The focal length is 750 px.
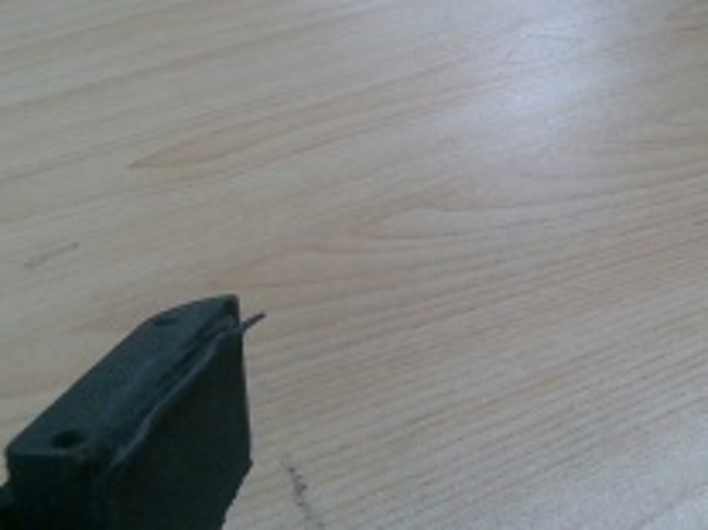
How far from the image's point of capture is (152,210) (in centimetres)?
21.9

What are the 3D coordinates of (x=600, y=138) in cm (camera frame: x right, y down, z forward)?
(7.7, -4.0, 22.6)

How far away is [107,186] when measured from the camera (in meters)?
0.226

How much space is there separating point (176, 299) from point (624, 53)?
17.2 cm

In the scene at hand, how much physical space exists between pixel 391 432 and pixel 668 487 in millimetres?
62

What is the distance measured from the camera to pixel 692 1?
0.893ft

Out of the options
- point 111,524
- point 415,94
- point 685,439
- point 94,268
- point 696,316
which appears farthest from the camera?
point 415,94

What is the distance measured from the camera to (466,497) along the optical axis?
0.508 ft

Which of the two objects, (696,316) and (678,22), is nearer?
(696,316)

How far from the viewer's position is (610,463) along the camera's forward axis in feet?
0.513

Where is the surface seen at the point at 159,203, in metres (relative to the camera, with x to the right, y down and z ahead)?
(-0.054, -0.017, 0.221)

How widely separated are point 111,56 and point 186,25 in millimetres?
29

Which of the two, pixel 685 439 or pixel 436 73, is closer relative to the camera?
pixel 685 439

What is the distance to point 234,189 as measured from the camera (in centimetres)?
22.2

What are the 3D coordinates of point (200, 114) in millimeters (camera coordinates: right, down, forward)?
(-48, -47, 246)

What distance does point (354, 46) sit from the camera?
0.265 metres

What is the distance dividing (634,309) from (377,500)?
8.1 cm

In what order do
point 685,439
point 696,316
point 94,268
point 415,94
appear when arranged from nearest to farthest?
point 685,439
point 696,316
point 94,268
point 415,94

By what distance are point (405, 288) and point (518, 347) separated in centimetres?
3.4

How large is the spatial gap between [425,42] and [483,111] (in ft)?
0.138

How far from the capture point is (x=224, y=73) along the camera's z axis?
25.9cm

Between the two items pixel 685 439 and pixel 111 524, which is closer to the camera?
pixel 111 524

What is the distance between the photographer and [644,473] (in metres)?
0.154
